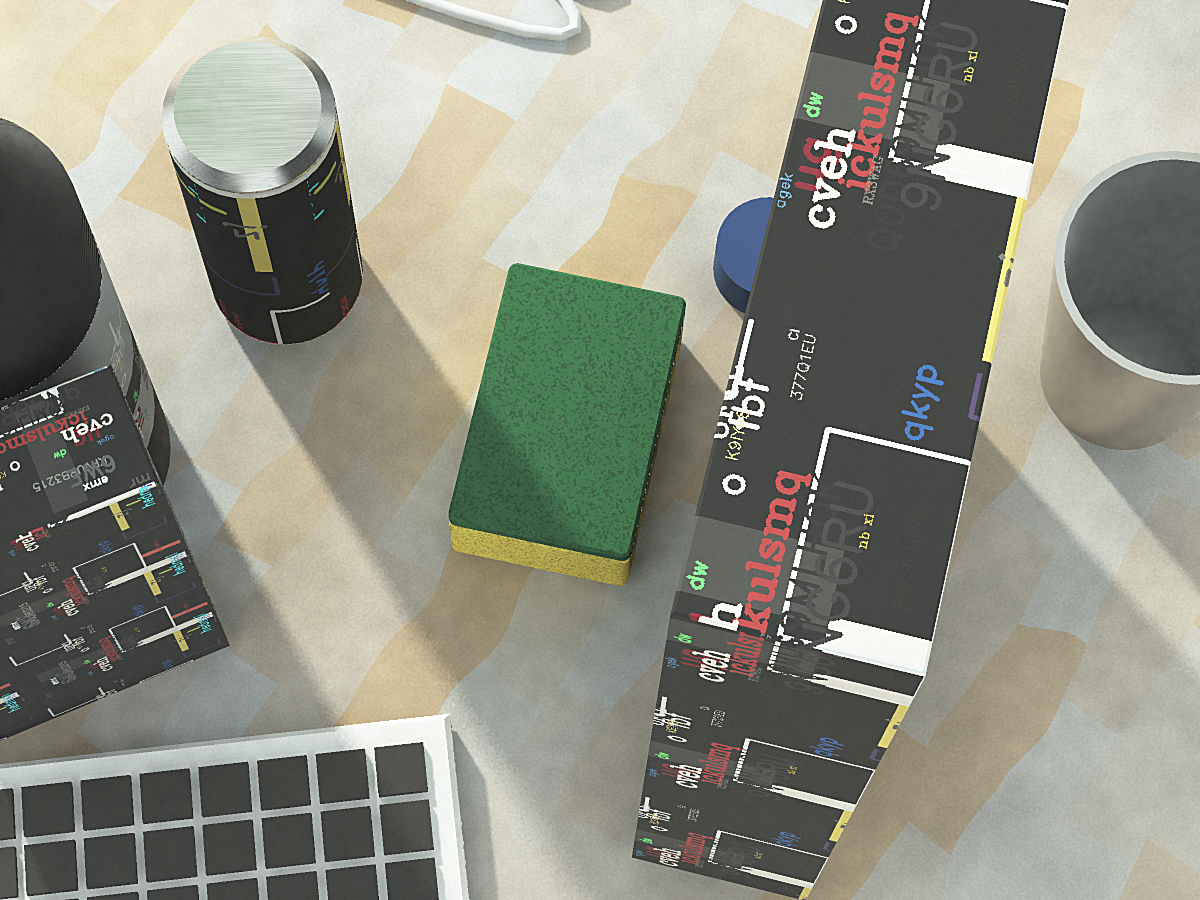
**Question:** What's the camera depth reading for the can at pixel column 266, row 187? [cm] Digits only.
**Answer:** 80.5

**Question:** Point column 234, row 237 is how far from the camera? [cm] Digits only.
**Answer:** 83.9

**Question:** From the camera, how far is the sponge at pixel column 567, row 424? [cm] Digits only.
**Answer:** 88.2

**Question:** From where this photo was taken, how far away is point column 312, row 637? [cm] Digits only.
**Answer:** 89.4

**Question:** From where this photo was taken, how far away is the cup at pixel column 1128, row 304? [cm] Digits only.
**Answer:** 93.4

